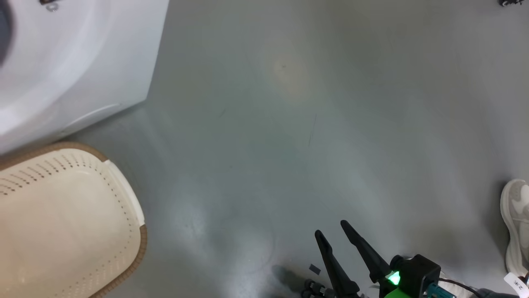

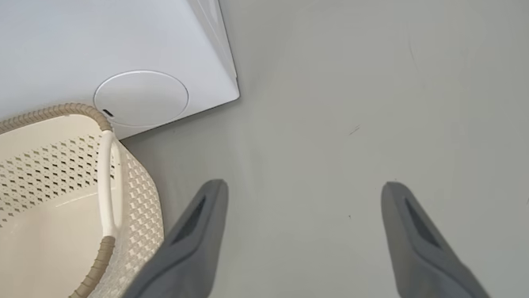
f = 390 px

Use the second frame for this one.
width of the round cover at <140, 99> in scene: 4.1 inches
